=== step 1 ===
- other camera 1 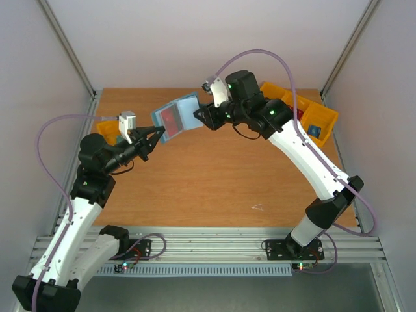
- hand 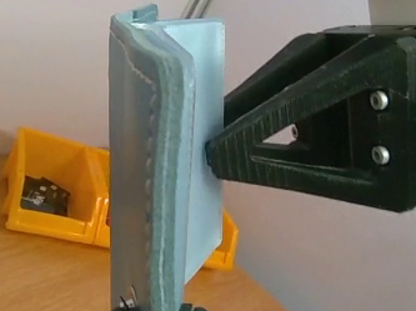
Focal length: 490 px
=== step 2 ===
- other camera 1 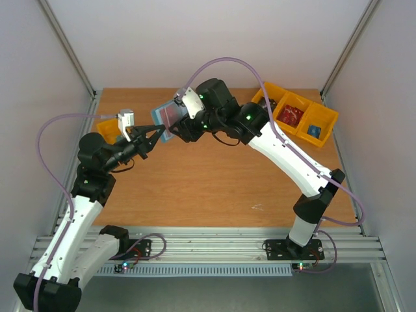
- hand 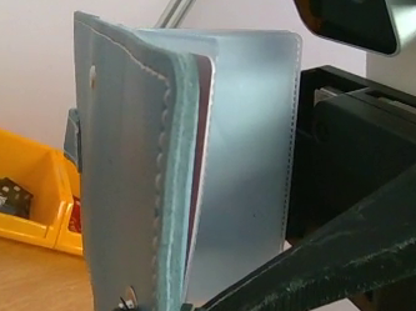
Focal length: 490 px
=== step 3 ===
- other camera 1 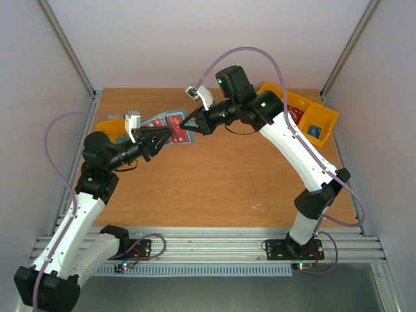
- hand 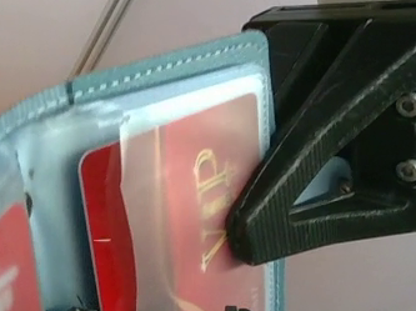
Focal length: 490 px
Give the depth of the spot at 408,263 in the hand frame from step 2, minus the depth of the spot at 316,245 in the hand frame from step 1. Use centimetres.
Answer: -73.4
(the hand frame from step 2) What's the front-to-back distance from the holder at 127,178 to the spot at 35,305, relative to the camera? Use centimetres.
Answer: 47.0
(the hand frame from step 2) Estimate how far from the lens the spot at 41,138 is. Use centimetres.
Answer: 87.9
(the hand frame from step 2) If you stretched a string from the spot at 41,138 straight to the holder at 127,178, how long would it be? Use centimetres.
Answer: 82.6
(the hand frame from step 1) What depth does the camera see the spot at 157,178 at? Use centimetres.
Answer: 7.6
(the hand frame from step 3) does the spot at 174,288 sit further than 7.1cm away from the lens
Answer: Yes.
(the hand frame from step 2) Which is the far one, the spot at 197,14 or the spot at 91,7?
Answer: spot at 197,14
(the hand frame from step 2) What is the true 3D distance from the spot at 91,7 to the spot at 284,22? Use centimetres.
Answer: 32.1
